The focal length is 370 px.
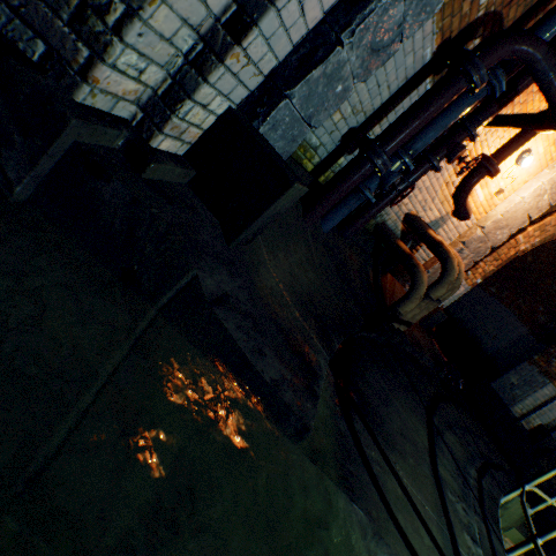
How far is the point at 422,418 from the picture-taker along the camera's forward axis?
3584 mm

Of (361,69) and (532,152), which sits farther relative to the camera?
(532,152)

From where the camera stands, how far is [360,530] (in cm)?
163

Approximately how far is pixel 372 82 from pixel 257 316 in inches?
87.7

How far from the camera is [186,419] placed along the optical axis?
4.36 feet

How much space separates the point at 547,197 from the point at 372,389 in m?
5.37

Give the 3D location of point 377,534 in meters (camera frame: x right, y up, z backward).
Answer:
(0.45, -1.15, -1.68)

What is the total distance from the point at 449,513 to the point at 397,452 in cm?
53

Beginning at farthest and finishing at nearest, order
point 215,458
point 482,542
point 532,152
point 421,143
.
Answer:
1. point 532,152
2. point 421,143
3. point 482,542
4. point 215,458

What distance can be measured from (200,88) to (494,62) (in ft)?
9.10

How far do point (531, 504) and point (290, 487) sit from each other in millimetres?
6863

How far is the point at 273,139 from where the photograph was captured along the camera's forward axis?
221 centimetres

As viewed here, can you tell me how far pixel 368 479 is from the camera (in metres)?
1.95

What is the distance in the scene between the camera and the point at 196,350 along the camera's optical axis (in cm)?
155

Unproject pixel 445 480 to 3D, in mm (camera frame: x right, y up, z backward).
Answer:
(1312, -1577, -2885)

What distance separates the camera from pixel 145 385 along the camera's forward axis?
1.29 m

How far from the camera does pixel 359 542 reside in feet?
5.19

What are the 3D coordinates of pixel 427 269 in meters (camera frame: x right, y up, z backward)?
(2.67, 0.16, -6.49)

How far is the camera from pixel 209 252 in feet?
5.40

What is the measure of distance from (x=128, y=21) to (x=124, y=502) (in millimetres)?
1440

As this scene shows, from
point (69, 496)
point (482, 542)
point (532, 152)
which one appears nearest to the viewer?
point (69, 496)

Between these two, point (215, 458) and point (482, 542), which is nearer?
point (215, 458)

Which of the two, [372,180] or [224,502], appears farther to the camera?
[372,180]
